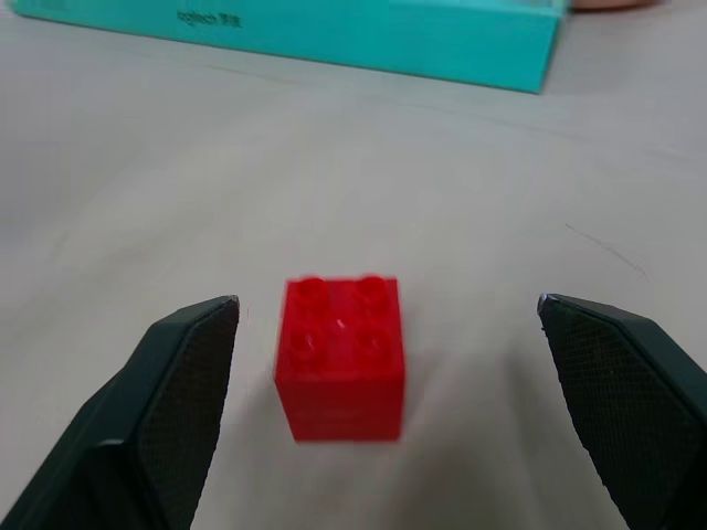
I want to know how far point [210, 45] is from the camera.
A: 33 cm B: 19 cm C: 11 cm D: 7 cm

A

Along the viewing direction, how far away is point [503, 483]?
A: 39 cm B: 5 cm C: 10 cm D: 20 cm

C

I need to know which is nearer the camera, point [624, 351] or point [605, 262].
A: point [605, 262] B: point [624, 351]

B

